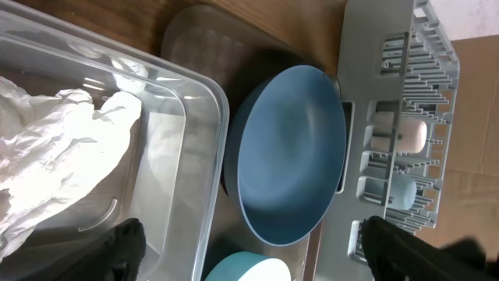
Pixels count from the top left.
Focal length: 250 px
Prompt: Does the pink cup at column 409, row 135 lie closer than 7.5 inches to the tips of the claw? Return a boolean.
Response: false

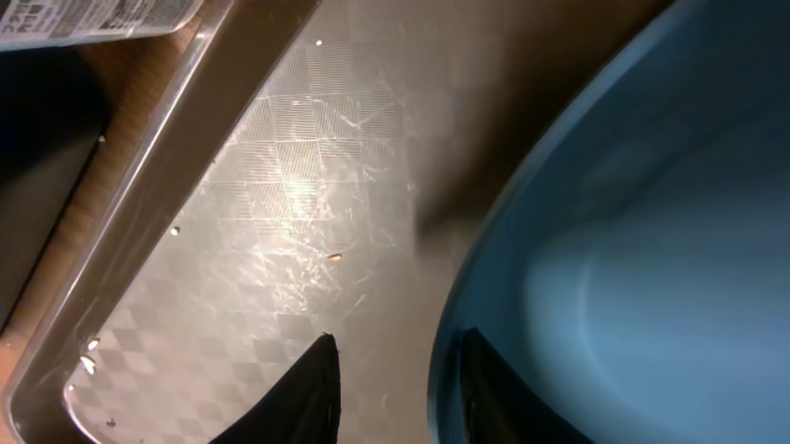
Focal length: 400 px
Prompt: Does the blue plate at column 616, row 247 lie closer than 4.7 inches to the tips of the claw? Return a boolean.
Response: true

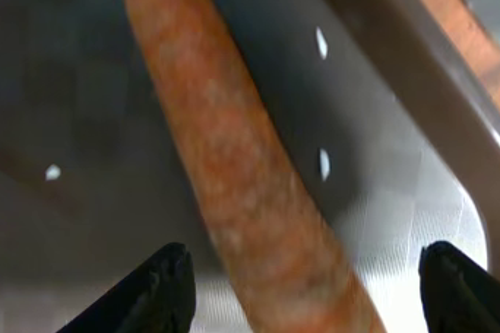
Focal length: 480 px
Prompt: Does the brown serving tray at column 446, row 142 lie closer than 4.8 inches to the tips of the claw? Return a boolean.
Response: true

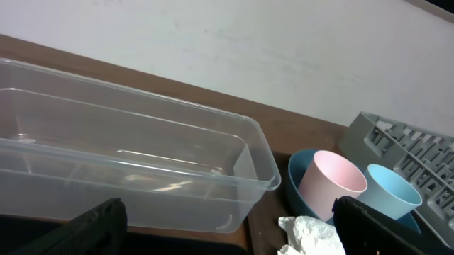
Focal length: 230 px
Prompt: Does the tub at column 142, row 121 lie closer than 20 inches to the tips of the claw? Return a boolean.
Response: true

